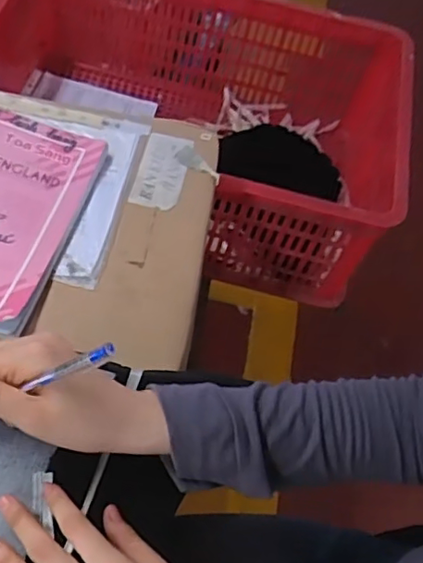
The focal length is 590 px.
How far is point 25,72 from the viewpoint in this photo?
108.7cm

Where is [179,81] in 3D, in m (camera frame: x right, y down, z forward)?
(-0.065, -0.335, 1.098)

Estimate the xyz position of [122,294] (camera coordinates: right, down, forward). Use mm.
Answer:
(-84, 13, 546)

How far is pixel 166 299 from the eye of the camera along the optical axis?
21.76 inches

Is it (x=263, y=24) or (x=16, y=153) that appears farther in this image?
(x=263, y=24)

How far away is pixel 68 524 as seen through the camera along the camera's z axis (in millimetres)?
335

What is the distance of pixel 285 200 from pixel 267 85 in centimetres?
40.2

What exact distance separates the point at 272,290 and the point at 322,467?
484mm

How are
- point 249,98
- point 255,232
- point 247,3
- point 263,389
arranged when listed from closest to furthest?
point 263,389 < point 255,232 < point 247,3 < point 249,98

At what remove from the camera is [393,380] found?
45.9 centimetres

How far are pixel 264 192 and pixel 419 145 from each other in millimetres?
1461

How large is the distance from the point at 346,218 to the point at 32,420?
0.520 m

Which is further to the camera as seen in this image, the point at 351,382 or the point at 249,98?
the point at 249,98

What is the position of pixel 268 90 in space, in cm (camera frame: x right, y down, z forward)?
(8.6, -31.0, 108.6)

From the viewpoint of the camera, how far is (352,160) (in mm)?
1128

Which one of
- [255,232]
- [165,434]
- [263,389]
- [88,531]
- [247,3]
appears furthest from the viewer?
[247,3]

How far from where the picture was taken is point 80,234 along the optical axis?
1.868 ft

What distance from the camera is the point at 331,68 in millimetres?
1035

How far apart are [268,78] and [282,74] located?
0.023 metres

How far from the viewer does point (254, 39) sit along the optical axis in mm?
1026

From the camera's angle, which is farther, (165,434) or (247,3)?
(247,3)

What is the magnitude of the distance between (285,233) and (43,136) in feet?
1.112

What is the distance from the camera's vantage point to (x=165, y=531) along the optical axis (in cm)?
53.6
